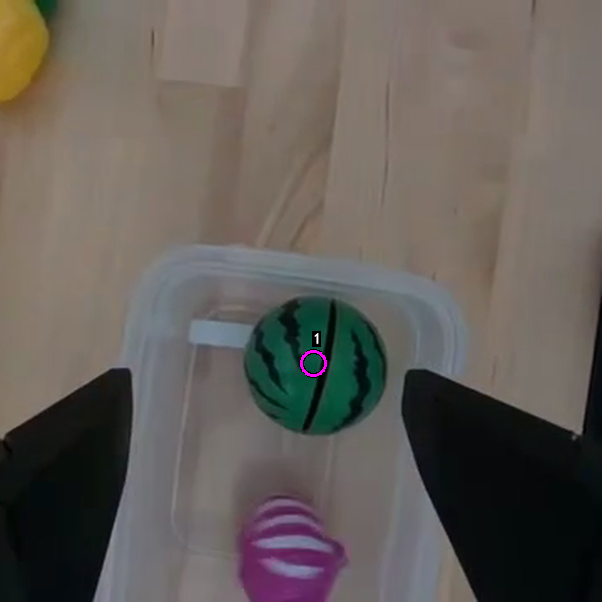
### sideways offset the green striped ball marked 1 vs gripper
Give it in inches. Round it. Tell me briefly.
Best guess: 1 in to the right.

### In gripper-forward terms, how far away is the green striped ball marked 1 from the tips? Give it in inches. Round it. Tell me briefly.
The green striped ball marked 1: 4 in.

